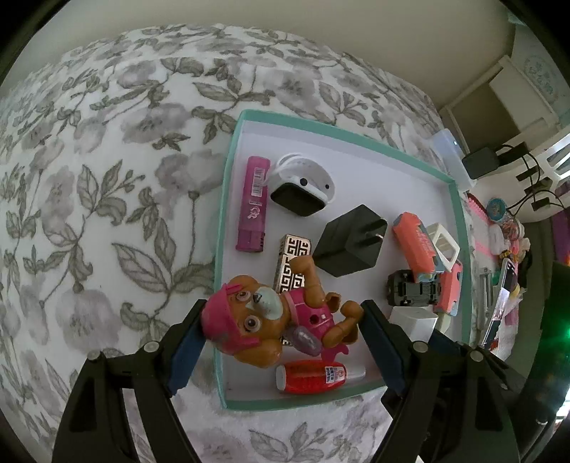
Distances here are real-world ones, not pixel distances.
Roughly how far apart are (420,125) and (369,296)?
324 mm

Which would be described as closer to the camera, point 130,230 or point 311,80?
point 130,230

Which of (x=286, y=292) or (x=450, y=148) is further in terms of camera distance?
(x=450, y=148)

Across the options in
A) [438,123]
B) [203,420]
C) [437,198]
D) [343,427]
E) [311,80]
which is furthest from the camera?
[438,123]

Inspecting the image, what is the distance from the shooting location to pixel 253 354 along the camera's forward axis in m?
0.092

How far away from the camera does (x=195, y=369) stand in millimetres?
139

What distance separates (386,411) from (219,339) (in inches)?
8.58

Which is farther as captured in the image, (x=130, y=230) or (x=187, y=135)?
(x=187, y=135)

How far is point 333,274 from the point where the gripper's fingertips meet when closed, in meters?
0.063

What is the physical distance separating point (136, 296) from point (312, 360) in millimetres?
148

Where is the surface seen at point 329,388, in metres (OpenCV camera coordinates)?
(0.035, 0.112, 0.143)

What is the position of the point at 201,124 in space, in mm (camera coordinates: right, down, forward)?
(-81, -119, 182)

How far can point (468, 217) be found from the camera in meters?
0.284

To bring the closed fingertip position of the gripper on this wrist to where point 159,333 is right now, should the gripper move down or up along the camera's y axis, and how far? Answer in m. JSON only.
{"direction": "down", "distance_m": 0.033}

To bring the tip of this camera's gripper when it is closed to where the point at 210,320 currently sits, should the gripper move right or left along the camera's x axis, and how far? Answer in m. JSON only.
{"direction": "left", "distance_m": 0.032}

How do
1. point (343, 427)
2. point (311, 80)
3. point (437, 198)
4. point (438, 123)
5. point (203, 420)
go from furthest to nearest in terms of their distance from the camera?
point (438, 123), point (437, 198), point (311, 80), point (343, 427), point (203, 420)

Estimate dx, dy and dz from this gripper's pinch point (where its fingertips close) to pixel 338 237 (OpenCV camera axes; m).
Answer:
(0.039, -0.040, 0.020)

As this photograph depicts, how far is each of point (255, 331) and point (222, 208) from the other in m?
0.085

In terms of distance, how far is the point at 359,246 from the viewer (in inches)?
5.36

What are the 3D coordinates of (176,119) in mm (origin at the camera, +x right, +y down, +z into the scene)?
(-110, -128, 176)

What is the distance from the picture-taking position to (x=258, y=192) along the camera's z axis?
0.168m

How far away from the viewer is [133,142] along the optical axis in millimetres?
160

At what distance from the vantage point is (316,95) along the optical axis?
0.228m

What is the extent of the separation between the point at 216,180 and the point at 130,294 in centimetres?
11.9

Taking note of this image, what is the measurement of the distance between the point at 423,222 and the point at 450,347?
0.161 meters

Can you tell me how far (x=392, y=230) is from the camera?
213 mm

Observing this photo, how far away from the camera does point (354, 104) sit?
23.7 cm
